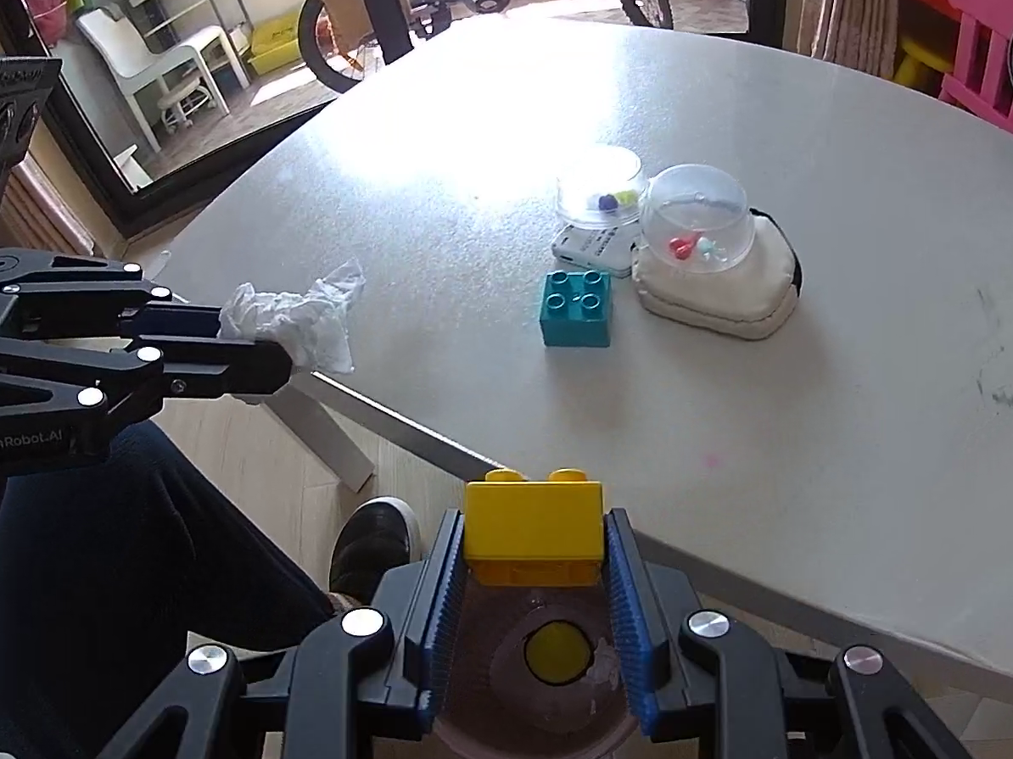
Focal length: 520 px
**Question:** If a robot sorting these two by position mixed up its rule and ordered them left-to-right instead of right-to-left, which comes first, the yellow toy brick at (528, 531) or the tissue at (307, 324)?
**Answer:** the tissue

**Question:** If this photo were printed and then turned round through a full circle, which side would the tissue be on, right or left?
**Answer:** left

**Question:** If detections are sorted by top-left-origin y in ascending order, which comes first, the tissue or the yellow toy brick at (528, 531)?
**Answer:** the tissue

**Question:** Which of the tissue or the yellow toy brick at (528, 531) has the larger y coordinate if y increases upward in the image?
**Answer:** the tissue

